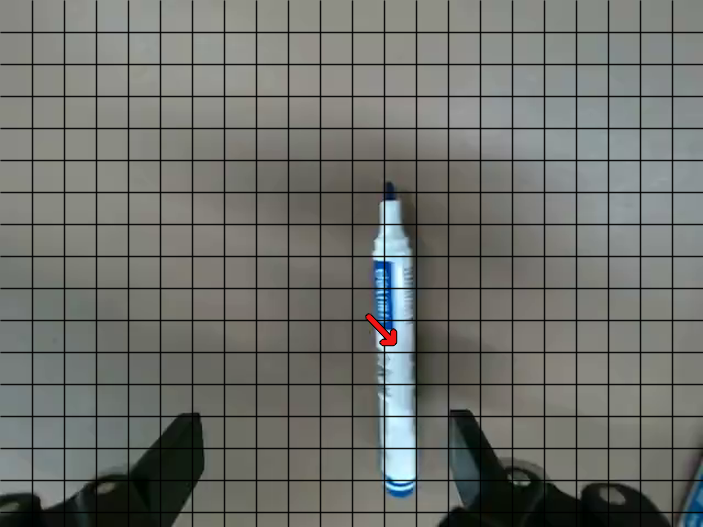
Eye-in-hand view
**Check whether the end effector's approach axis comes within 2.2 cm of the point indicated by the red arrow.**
No.

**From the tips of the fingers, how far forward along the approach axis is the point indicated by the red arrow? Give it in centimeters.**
2.2 cm.

